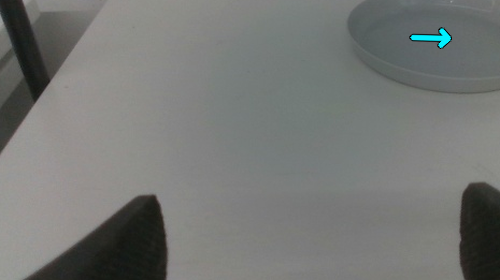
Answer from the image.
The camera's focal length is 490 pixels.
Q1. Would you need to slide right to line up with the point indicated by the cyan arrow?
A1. Yes.

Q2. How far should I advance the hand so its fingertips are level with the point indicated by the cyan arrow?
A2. 375 mm.

